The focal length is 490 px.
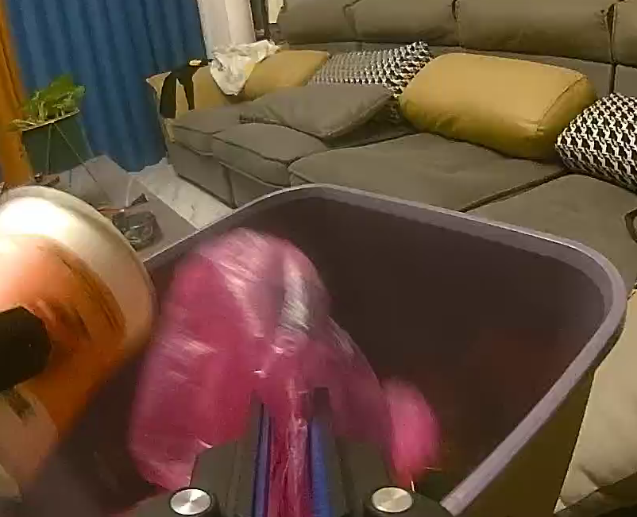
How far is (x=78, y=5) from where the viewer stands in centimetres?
258.2

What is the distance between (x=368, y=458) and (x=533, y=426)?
0.050 metres

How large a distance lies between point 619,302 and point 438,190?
105.7cm

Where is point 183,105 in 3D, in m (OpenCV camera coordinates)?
(-0.726, -0.845, 2.526)

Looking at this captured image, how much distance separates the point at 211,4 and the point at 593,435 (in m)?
3.259

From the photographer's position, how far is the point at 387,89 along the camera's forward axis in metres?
1.685

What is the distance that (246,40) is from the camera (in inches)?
117.55

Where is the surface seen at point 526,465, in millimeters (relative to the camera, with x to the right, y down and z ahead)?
(58, 56, 118)

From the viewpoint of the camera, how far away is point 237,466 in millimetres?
86

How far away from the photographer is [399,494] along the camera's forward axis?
76mm

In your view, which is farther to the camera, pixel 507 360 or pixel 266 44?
pixel 266 44

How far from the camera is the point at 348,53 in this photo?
6.695 ft

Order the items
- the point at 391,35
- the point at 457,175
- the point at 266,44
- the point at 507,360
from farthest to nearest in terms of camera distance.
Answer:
the point at 266,44 > the point at 391,35 > the point at 457,175 > the point at 507,360

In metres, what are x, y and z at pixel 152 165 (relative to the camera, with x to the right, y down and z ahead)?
(-1.124, -0.645, 3.182)

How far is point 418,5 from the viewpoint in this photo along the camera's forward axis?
181.1 centimetres

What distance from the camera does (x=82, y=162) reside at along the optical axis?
1.222 m

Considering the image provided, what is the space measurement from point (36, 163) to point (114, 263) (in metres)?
1.281

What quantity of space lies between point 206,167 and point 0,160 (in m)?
1.541

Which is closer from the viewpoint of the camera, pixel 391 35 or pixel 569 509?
pixel 569 509

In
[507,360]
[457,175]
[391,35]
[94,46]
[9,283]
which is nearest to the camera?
[9,283]

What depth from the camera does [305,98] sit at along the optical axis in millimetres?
1839

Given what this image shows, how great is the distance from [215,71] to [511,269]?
2.634m

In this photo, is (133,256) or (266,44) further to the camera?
(266,44)
